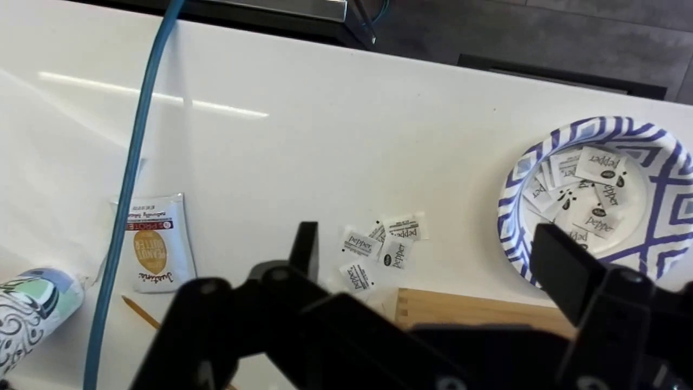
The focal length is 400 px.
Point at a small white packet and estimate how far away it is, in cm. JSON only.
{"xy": [600, 164], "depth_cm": 32.4}
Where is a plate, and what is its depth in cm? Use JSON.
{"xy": [651, 242], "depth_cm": 32.2}
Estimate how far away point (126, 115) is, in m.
0.37
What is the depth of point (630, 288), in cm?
10.9
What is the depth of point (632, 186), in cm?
32.8
